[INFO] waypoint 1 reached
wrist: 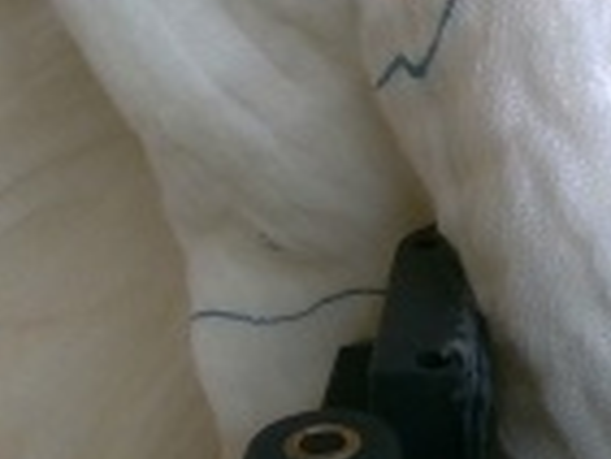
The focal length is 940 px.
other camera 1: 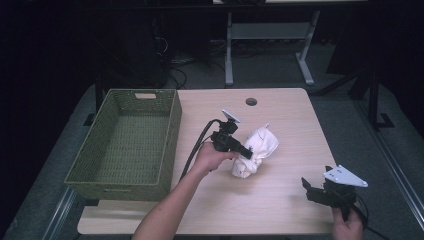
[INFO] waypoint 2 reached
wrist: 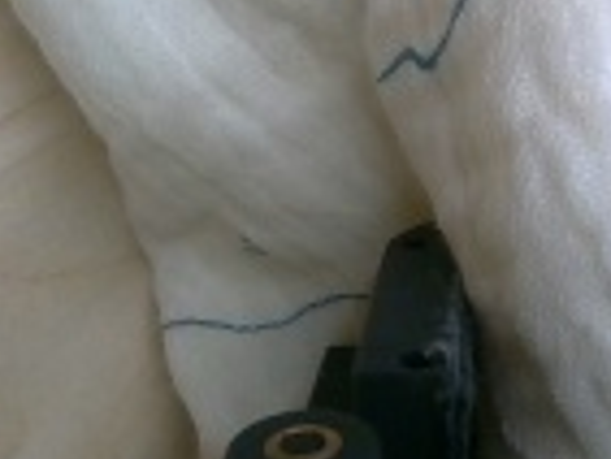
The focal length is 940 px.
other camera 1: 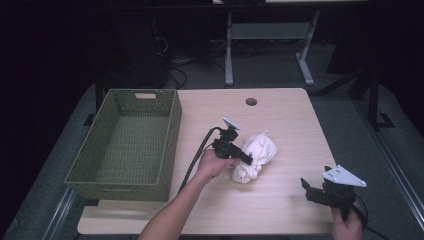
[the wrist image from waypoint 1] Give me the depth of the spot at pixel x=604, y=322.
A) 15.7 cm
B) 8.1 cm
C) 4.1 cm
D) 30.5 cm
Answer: B) 8.1 cm
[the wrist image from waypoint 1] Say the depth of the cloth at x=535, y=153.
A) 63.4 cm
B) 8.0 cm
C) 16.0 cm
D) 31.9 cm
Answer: B) 8.0 cm
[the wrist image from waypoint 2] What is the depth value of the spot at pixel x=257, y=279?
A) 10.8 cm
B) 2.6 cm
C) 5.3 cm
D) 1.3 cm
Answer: A) 10.8 cm
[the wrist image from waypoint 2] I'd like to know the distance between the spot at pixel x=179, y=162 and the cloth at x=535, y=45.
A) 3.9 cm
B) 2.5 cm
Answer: A) 3.9 cm
